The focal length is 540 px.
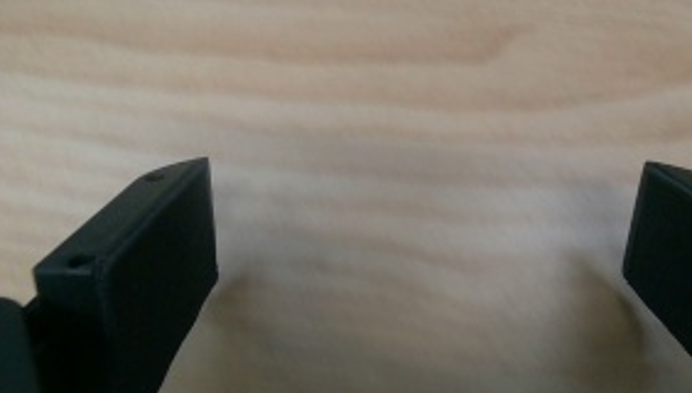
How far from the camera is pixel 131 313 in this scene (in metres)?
0.069

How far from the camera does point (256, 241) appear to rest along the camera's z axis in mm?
113

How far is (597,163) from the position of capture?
118mm

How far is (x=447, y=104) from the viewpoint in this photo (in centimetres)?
12.6

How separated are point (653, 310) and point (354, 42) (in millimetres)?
90

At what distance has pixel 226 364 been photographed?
10.3 centimetres

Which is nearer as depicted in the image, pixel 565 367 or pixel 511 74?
pixel 565 367

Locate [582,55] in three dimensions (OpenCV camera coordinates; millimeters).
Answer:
(60, -36, 131)

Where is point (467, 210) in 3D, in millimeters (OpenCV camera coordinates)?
(26, 3, 114)

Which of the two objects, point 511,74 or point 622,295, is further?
point 511,74

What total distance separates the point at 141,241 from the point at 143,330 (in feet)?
0.038

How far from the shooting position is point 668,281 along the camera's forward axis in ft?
0.264

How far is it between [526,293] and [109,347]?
76 mm

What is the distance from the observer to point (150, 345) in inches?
2.90

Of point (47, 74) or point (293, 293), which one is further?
point (47, 74)

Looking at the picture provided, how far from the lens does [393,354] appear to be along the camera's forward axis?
10.2cm

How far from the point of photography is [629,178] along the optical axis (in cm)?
11.6

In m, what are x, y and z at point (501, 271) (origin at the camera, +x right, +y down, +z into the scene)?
(0.032, 0.015, 0.108)

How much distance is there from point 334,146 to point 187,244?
0.159 ft

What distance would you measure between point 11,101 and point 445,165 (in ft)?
0.346

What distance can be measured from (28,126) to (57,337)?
81mm
